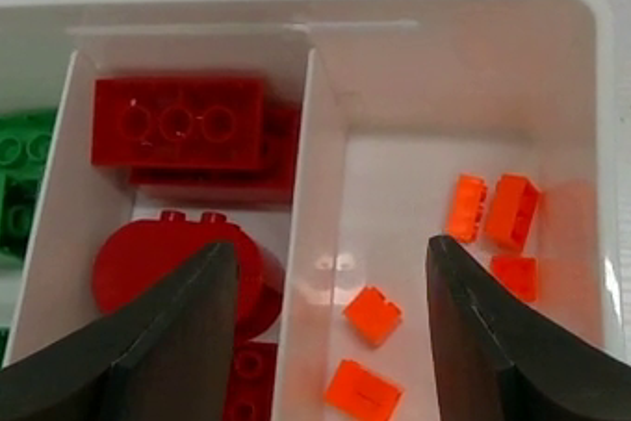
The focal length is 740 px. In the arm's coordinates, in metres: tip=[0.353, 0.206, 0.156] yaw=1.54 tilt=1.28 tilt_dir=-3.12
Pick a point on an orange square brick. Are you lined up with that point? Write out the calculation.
Orange square brick: at (366, 395)
Going straight down, the gripper lands at: (405, 347)
Error right in the picture ≈ -0.012 m
Error up in the picture ≈ -0.017 m
Picture right, in the arm's axes = (cos(yaw), sin(yaw)) = (cos(1.54), sin(1.54)) = (0.031, 1.000)
Picture up, in the arm's axes = (-sin(yaw), cos(yaw)) = (-1.000, 0.031)
Move = error right * picture right + error up * picture up = -0.012 * (0.031, 1.000) + (-0.017) * (-1.000, 0.031) = (0.017, -0.013) m
Target = tip + move = (0.353, 0.206) + (0.017, -0.013) = (0.370, 0.193) m
Length of the move = sqrt(0.017^2 + (-0.013)^2) = 0.021 m
Lined up (within 0.02 m)? 0.021 >= 0.02, so no
